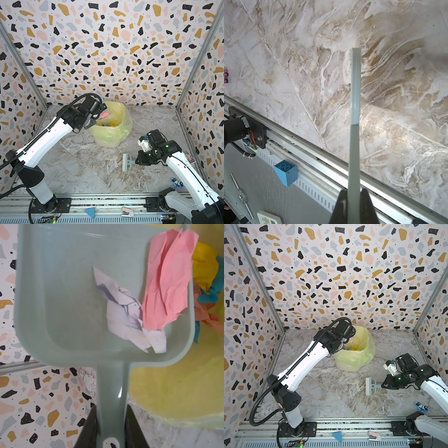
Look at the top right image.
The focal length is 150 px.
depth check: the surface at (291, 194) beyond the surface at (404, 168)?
Yes.
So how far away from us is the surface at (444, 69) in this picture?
0.170 metres.
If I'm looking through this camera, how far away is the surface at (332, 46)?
0.262 metres.
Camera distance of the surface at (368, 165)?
0.268 metres.
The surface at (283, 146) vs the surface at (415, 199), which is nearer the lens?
The surface at (415, 199).
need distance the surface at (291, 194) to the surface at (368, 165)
0.286 metres.
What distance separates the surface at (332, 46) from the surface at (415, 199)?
0.275 metres.
